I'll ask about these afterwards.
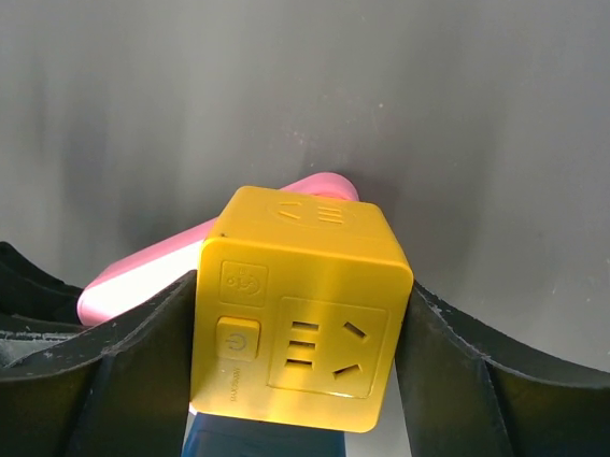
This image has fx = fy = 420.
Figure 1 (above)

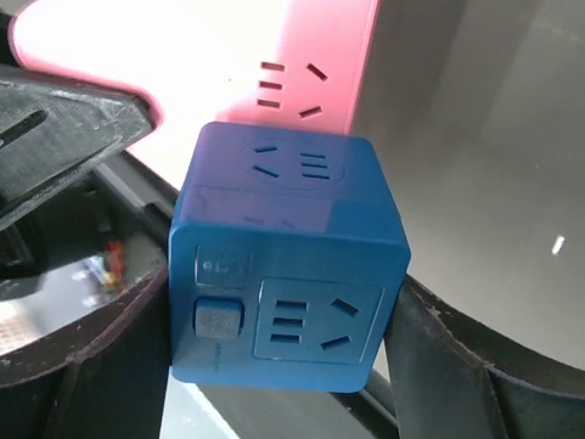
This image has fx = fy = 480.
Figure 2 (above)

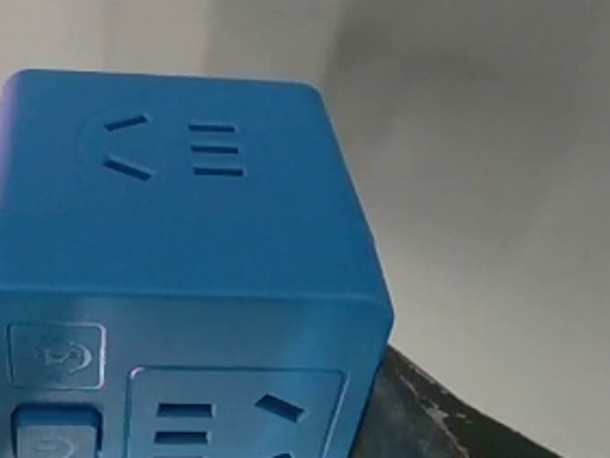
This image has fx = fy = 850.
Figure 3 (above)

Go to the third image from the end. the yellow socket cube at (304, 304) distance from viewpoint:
11.5 centimetres
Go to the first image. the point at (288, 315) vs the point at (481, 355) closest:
The point at (481, 355)
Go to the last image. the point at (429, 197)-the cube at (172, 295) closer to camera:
The cube at (172, 295)
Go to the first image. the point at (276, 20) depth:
19.7 centimetres
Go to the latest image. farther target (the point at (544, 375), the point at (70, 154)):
The point at (544, 375)
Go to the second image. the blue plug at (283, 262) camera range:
11.4 centimetres
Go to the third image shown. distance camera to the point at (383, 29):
19.3 centimetres
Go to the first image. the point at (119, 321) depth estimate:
9.7 centimetres
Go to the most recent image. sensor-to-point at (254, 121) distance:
14.5 centimetres
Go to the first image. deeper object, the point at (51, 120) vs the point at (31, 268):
The point at (51, 120)
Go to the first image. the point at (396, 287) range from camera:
11.4 centimetres
